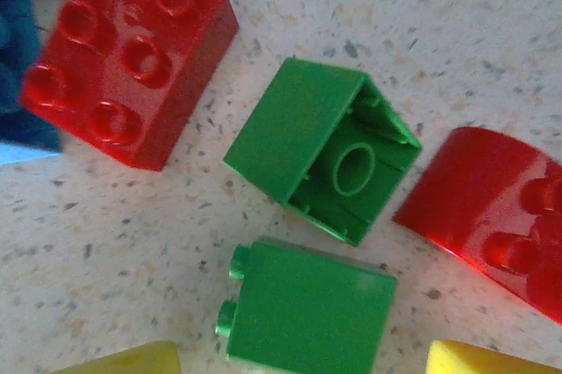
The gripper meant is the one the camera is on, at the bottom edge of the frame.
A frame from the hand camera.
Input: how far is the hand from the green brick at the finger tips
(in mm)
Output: 12mm
